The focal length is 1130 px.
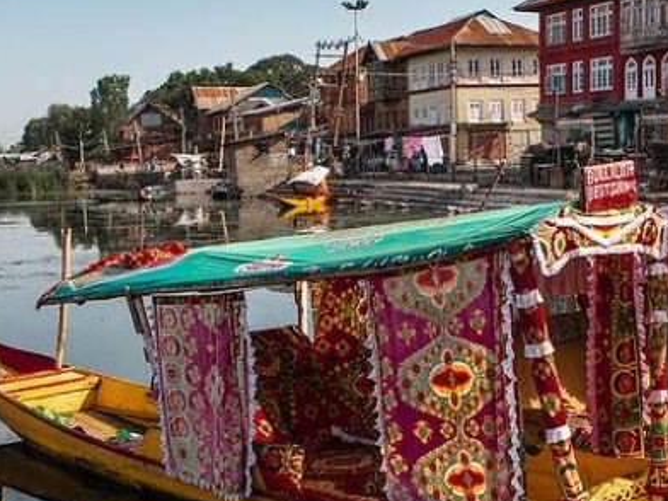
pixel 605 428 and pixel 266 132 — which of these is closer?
pixel 605 428

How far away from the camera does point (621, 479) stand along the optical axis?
303 inches

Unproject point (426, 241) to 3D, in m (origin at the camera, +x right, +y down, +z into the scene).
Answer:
(0.61, -0.06, 7.40)

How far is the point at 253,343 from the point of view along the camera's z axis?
383 inches

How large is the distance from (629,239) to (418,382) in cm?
174

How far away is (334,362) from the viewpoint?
10.3 meters

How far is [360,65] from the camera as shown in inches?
2676

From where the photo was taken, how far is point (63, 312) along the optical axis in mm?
13660

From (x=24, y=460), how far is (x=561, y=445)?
7.34 meters

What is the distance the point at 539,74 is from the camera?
53.0 metres

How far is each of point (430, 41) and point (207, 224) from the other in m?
23.0

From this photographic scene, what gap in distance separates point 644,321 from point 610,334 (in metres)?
0.38

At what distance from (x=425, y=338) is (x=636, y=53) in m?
39.5

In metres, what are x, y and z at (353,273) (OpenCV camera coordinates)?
(0.13, 0.15, 7.48)

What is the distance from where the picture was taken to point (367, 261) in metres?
7.42

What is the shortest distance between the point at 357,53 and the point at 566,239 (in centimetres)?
5422

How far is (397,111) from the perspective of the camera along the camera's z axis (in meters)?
64.4

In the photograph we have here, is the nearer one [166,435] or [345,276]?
[345,276]

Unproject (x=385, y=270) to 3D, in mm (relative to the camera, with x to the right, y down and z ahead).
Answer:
(338, 126, 7258)

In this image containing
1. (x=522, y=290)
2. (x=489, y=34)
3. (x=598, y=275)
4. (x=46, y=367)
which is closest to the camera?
(x=522, y=290)

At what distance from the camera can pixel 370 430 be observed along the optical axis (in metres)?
10.1

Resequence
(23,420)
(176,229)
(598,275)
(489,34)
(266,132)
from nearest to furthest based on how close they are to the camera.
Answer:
(598,275) → (23,420) → (176,229) → (489,34) → (266,132)

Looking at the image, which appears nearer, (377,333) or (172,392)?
(377,333)
